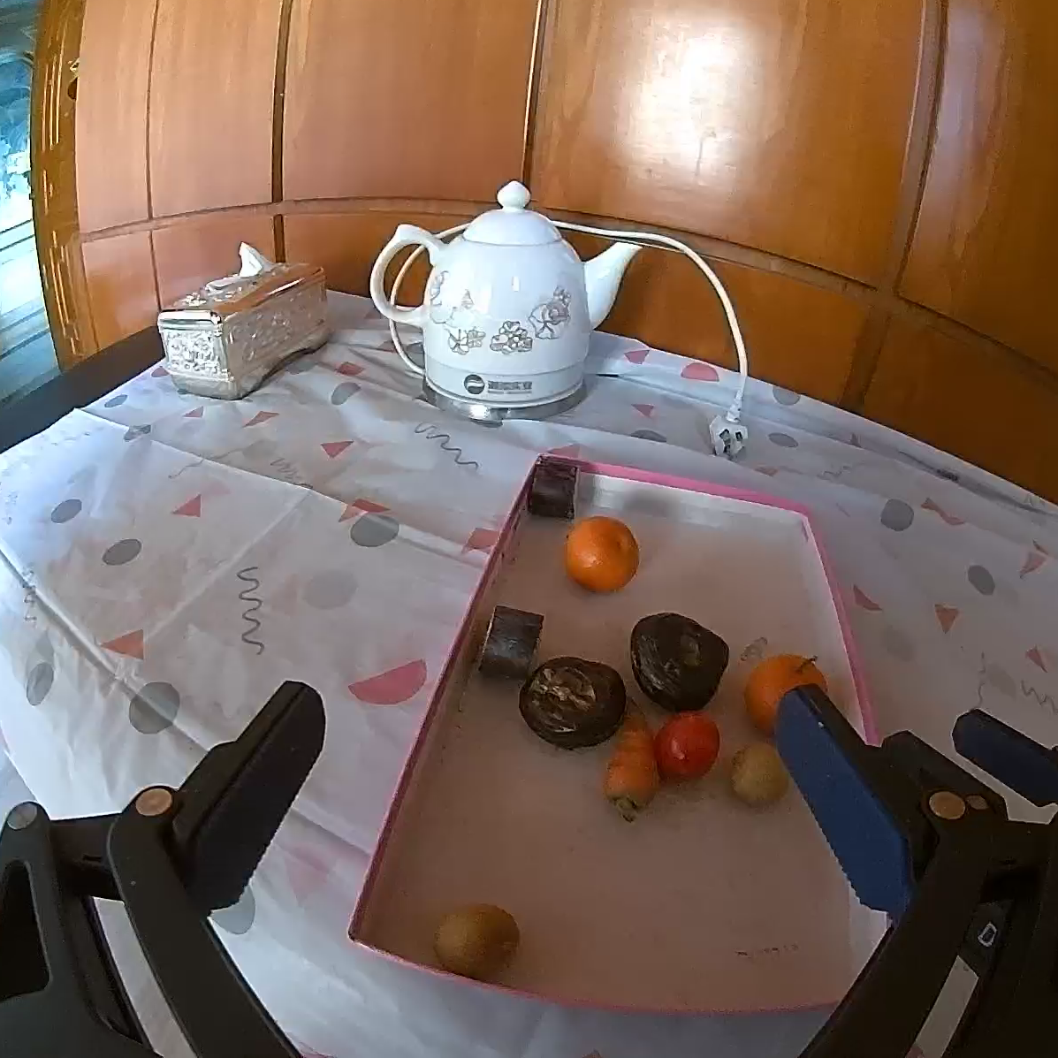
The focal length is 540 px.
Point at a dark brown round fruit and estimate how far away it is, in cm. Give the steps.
Position in the image: (570, 701)
Opposite edges: (521, 690), (623, 716)
Apparent size = √((623 - 521)² + (716 - 690)²) = 105 px
Real size ≈ 4.3 cm
Distance = focal length · real size / apparent size = 540 · 4.3 / 105 = 22.1 cm
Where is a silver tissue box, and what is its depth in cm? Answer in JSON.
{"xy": [241, 325], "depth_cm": 43.7}
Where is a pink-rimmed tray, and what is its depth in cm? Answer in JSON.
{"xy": [708, 904], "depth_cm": 16.2}
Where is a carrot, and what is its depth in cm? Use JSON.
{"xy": [629, 784], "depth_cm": 18.7}
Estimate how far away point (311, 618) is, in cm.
26.3
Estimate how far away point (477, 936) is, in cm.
13.1
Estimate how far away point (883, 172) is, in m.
0.359
